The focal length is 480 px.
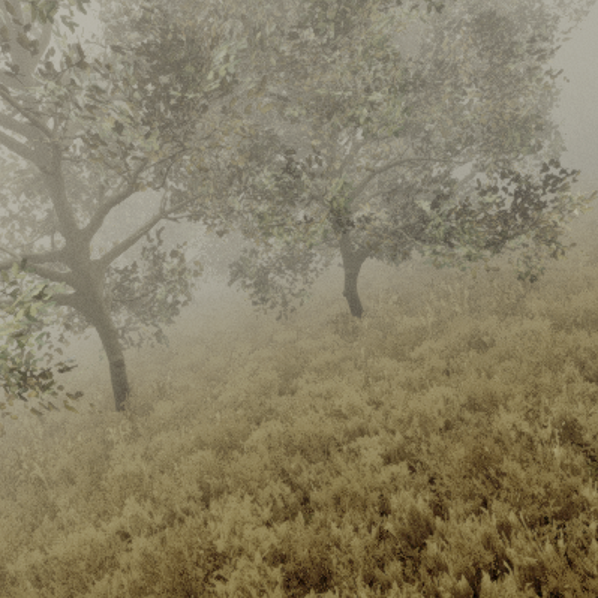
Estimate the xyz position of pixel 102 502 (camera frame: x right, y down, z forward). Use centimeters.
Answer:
(-240, 248, 555)

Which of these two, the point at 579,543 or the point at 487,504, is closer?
the point at 579,543

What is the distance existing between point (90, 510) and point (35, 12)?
5631mm

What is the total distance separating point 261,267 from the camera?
49.7 feet

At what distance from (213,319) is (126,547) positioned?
1609cm

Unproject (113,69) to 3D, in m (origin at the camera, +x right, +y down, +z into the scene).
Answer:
(-2.82, -3.46, 6.91)

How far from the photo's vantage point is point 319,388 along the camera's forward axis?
25.6ft

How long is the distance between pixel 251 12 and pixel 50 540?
905 centimetres

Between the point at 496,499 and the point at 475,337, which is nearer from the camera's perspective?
the point at 496,499

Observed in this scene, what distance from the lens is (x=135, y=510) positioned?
502 centimetres

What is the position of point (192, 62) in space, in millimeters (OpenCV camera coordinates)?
(-1695, -3700, 7325)

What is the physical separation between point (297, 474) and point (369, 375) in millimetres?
3078

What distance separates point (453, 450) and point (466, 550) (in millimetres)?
1092

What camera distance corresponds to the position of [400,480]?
16.2ft

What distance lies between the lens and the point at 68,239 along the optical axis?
952cm

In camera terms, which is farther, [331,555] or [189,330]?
[189,330]

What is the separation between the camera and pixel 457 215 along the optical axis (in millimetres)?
10243

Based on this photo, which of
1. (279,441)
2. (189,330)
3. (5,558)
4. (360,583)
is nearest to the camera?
(360,583)

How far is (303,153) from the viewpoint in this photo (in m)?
16.0

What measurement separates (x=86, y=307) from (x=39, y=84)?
4831 mm

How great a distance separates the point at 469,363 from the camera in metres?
7.35

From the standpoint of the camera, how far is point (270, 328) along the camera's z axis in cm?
1424

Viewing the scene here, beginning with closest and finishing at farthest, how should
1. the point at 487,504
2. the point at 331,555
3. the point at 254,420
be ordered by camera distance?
the point at 331,555 < the point at 487,504 < the point at 254,420
